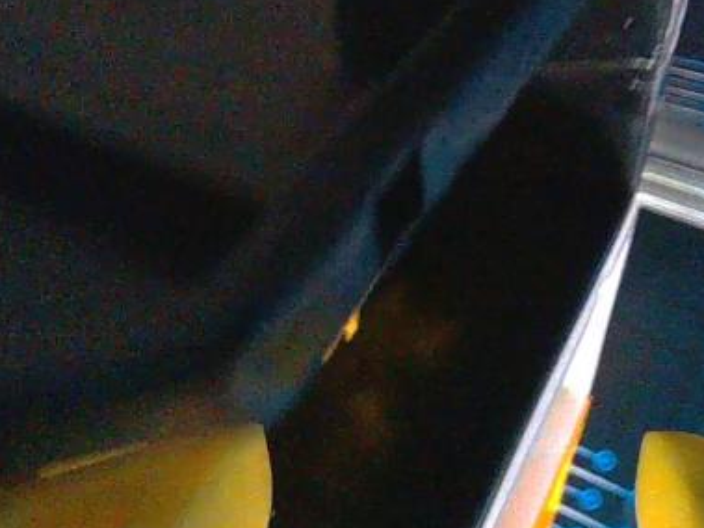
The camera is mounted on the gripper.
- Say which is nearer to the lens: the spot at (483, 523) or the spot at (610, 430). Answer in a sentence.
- Looking at the spot at (483, 523) and the spot at (610, 430), what sits nearer the lens is the spot at (483, 523).
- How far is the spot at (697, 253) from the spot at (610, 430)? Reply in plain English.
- Straight-line distance, the spot at (697, 253) to the spot at (610, 430): 17.9 centimetres.
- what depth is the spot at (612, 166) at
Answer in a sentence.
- The camera is separated from the spot at (612, 166) by 17.7 centimetres.
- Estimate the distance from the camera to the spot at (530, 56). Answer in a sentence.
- The depth of the spot at (530, 56) is 9.0 centimetres.
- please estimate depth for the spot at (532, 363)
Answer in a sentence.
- The distance between the lens and the spot at (532, 363) is 16.5 centimetres.
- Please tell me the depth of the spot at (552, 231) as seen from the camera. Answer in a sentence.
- Relative to the camera, the spot at (552, 231) sits at a depth of 18.1 centimetres.
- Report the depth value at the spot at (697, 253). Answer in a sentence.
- The camera is separated from the spot at (697, 253) by 62.4 centimetres.
